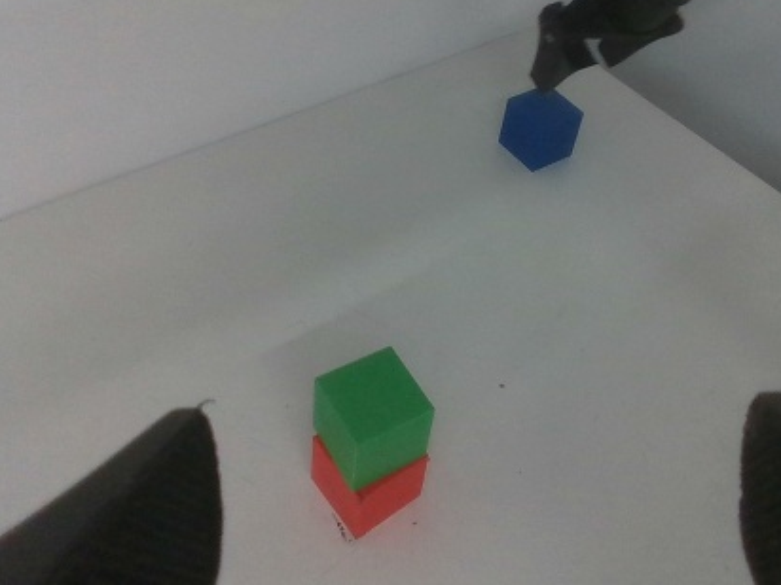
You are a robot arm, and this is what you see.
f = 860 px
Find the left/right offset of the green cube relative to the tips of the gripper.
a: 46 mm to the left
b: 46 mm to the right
a: 46 mm to the left
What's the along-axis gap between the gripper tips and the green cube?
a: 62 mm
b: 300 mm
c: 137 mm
b: 300 mm
